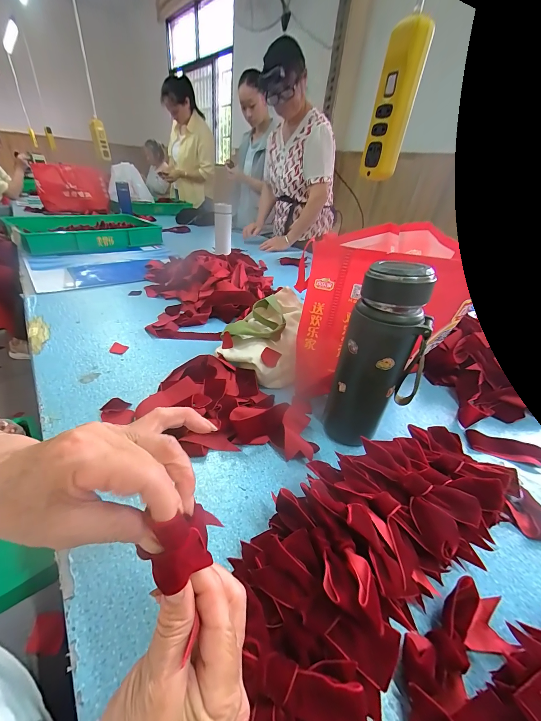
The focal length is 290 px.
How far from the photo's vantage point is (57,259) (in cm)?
106.8

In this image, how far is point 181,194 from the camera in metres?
2.37

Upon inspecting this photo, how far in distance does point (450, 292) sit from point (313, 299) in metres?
0.19

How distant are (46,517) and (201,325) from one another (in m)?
0.62

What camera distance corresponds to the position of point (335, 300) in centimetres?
45.3

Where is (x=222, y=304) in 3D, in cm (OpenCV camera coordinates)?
(-12.7, -14.5, 75.3)

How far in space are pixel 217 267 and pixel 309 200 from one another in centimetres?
74.5

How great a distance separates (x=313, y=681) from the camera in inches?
7.49

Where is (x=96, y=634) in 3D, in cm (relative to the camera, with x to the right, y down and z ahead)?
(-14.7, 23.1, 22.1)

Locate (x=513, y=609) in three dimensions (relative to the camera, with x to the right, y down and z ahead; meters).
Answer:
(0.236, 0.243, 0.276)

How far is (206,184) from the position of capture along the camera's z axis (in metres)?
2.34

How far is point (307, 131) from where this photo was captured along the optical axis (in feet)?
4.16

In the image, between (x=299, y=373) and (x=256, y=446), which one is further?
(x=299, y=373)

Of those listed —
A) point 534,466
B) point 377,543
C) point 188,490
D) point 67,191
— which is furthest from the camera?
point 67,191

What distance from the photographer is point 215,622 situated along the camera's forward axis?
15.0cm

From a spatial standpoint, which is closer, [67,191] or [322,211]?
[322,211]

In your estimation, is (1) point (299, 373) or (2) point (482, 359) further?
(2) point (482, 359)

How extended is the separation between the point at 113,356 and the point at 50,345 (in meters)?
0.14

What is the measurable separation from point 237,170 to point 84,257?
1.09 meters

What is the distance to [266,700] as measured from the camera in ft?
0.62

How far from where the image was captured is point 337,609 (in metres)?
0.22

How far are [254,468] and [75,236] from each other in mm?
1235

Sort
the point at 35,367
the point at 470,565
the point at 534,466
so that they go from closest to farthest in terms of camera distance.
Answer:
the point at 470,565 → the point at 534,466 → the point at 35,367
